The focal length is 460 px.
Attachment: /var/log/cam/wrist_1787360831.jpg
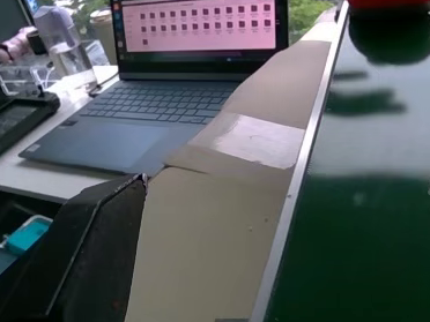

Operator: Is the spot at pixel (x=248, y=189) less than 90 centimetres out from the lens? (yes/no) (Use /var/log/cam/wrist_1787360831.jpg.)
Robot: yes
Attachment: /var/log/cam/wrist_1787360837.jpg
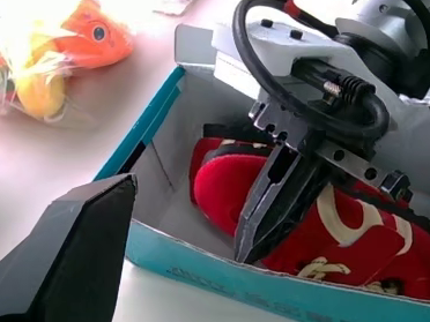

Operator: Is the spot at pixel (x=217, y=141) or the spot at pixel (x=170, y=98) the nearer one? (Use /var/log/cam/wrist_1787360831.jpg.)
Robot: the spot at pixel (x=217, y=141)
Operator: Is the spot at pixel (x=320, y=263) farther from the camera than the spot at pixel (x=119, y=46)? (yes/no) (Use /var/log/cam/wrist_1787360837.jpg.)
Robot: no
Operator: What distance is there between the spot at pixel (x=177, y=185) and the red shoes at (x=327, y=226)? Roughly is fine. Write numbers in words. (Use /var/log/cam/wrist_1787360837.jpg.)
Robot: fourteen centimetres
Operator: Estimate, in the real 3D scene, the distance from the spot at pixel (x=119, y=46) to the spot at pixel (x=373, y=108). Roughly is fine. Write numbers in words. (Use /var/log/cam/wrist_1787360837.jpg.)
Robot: thirty-five centimetres
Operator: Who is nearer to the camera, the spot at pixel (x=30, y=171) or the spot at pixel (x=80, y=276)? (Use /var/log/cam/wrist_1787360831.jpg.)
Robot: the spot at pixel (x=80, y=276)
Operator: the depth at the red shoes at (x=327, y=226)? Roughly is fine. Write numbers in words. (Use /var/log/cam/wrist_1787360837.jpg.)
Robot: twenty-six centimetres
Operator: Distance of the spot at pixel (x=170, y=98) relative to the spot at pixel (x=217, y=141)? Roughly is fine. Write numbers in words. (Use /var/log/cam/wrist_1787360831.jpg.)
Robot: thirty-three centimetres
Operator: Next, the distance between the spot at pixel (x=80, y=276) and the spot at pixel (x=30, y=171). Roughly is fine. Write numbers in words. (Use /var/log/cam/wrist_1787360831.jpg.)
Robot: seventy-four centimetres
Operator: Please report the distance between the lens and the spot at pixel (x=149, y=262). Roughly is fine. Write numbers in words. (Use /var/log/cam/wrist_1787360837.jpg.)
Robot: thirty-two centimetres
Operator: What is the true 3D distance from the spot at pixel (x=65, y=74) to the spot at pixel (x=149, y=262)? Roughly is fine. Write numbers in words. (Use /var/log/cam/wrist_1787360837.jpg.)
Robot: twenty-two centimetres
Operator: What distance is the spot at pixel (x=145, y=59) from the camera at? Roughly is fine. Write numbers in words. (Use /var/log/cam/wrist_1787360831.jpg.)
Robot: eighty-five centimetres
